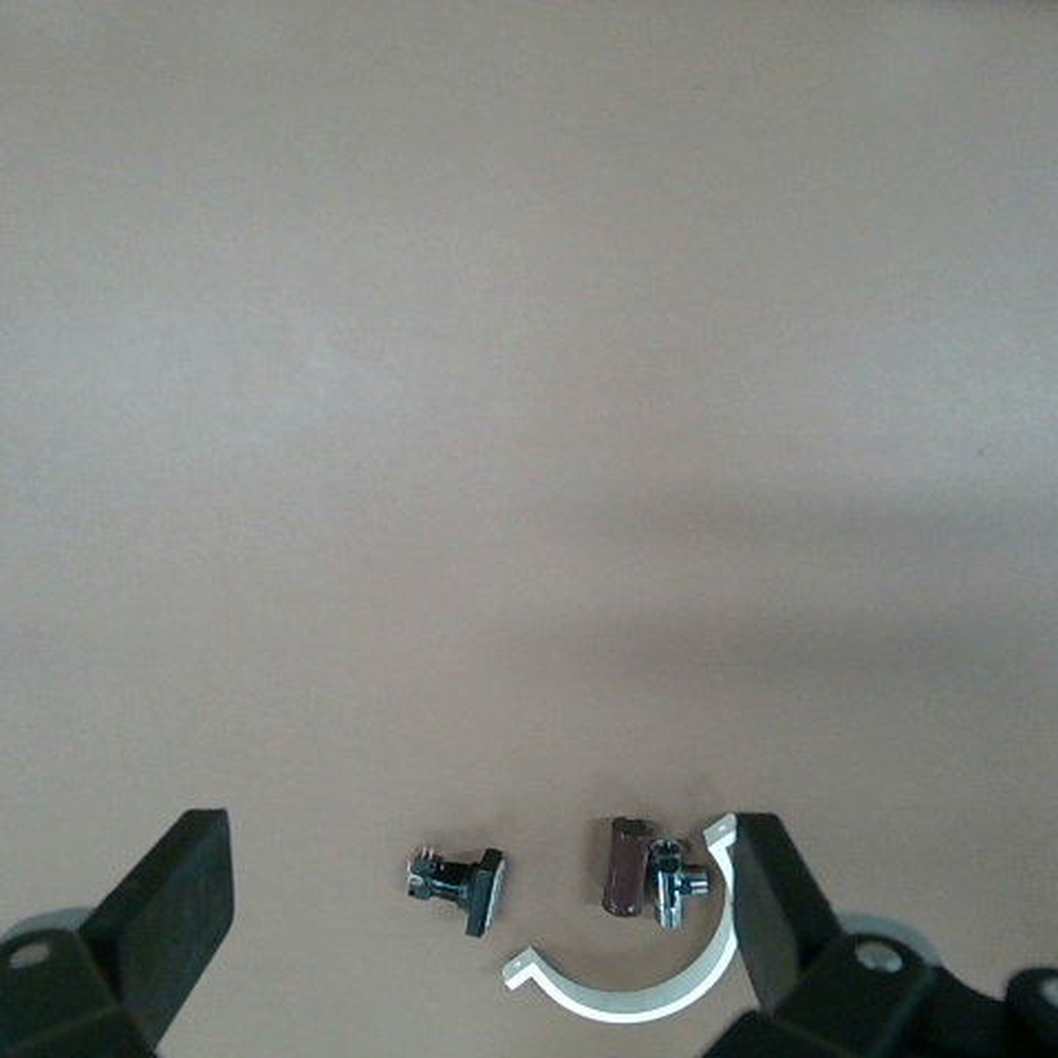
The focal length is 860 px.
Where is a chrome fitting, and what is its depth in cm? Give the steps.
Position in the image: (668, 882)
Edge pixels: (678, 840), (678, 924)
Apparent size = 924 - 840 = 84 px
True size ≈ 5.9 cm
Distance = focal length · true size / apparent size = 860 · 5.9 / 84 = 60.4 cm
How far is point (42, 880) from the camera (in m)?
0.606
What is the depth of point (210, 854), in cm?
14.2
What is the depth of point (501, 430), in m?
0.577
